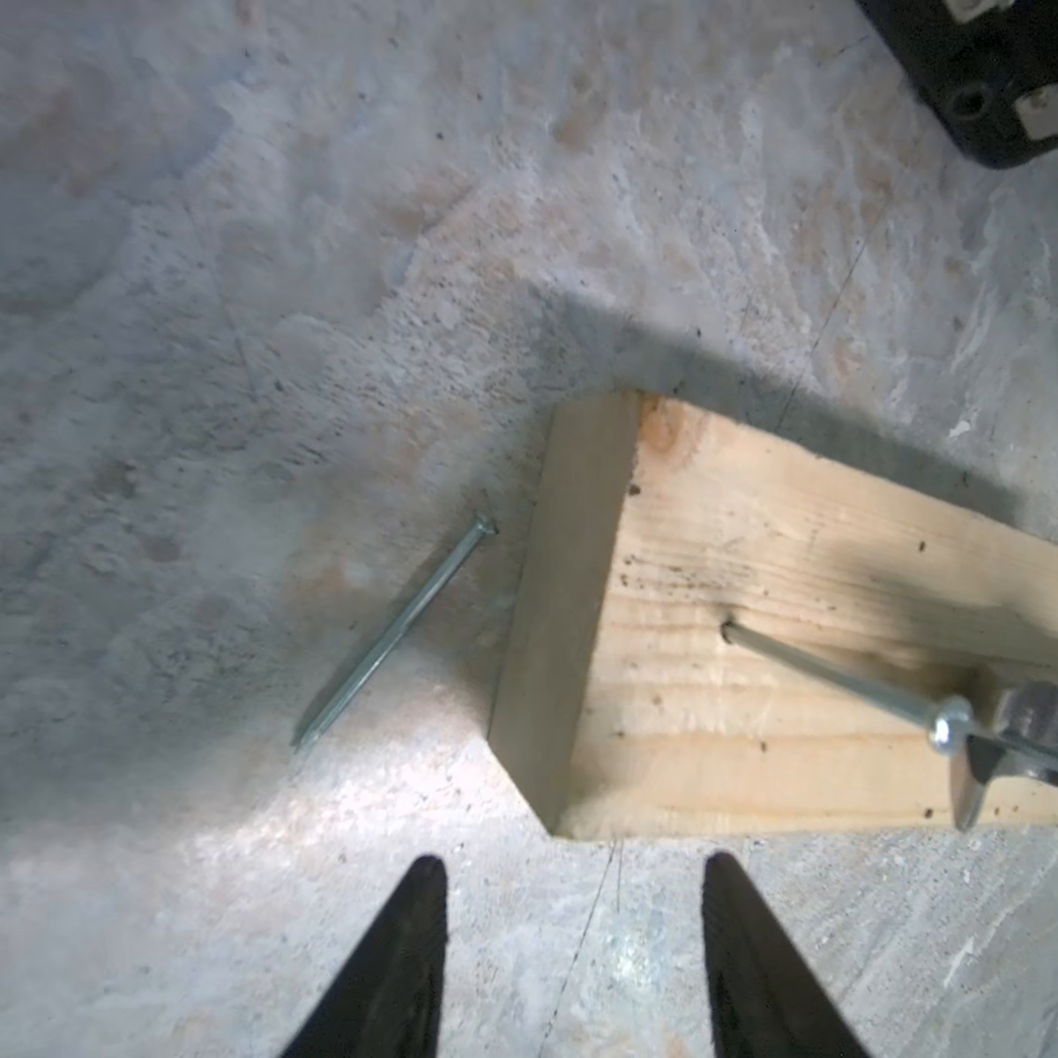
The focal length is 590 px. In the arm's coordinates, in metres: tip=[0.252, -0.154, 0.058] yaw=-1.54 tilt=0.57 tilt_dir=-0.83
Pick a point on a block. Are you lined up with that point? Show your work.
Block: at (698, 523)
Spot straight below the gripper: (534, 819)
Gap right in the picture ≈ 0.031 m
Gap up in the picture ≈ 0.051 m
Picture right, in the arm's axes = (cos(yaw), sin(yaw)) = (cos(-1.54), sin(-1.54)) = (0.031, -1.000)
Picture up, in the arm's axes = (-sin(yaw), cos(yaw)) = (1.000, 0.031)
Move = gap right × picture right + gap up × picture up = 0.031 × (0.031, -1.000) + 0.051 × (1.000, 0.031) = (0.052, -0.029) m
Target = tip + move = (0.252, -0.154) + (0.052, -0.029) = (0.304, -0.183) m
Distance to move = √(0.052² + (-0.029)²) = 0.060 m
Lined up (within 0.02 m)? 0.060 ≥ 0.02, so no
